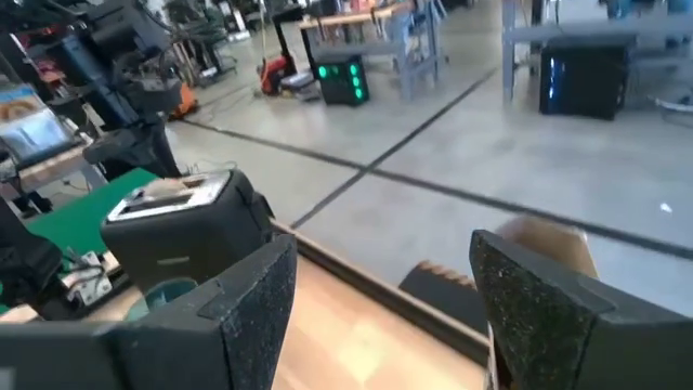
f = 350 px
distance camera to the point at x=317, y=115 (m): 3.7
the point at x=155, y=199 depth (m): 0.6
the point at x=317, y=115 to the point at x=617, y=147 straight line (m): 2.6
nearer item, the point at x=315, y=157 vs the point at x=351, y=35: point at x=315, y=157
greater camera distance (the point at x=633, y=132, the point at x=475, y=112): point at x=475, y=112
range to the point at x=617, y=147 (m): 2.1
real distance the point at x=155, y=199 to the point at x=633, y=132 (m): 2.6
